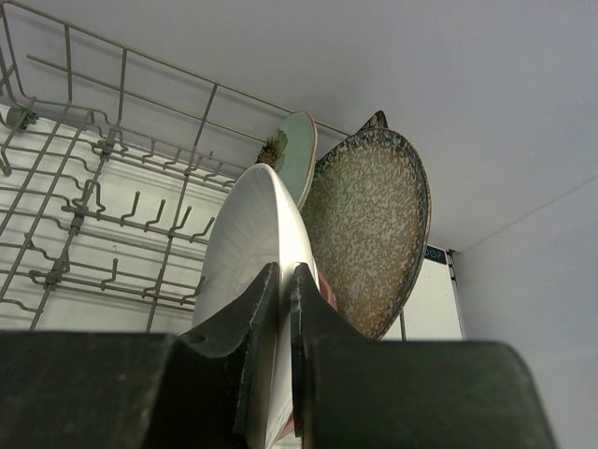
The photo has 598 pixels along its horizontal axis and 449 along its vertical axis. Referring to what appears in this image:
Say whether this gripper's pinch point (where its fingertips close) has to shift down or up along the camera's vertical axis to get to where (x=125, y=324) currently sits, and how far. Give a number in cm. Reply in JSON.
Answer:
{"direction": "down", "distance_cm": 9.2}

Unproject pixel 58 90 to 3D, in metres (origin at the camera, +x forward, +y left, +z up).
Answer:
(0.471, 0.314, 0.182)

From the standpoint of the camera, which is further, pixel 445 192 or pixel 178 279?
pixel 445 192

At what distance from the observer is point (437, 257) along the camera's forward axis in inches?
28.89

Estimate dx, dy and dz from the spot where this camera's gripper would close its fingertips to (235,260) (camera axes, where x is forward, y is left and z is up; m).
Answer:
(0.113, 0.039, -0.005)

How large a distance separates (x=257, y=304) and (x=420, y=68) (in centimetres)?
43.7

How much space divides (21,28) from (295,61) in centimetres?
30.9

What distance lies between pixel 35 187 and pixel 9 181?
27 mm

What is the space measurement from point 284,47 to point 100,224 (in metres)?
0.309

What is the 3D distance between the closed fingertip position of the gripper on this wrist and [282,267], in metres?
0.010

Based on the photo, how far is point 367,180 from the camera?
0.394 m

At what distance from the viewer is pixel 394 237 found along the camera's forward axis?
0.325 meters

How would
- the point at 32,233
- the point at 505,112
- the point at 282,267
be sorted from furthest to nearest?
the point at 505,112
the point at 32,233
the point at 282,267

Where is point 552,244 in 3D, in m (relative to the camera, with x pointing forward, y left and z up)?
(0.606, -0.425, -0.024)

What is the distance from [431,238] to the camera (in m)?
0.758

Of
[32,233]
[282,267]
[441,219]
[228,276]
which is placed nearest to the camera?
[282,267]

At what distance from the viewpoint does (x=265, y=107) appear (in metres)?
0.493

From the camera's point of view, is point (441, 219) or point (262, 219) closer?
point (262, 219)

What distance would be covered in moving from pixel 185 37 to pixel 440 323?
59.3 centimetres

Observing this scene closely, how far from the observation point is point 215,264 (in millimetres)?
282

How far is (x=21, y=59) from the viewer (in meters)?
0.435

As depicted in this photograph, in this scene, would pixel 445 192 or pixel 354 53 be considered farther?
pixel 445 192

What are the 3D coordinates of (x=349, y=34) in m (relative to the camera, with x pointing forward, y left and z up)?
(0.409, -0.057, 0.220)

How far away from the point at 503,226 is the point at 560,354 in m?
0.248

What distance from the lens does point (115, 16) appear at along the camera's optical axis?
0.397m

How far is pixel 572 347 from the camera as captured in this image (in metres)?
0.539

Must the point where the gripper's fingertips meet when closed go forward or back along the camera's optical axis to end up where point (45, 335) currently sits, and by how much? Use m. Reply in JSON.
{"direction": "back", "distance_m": 0.115}
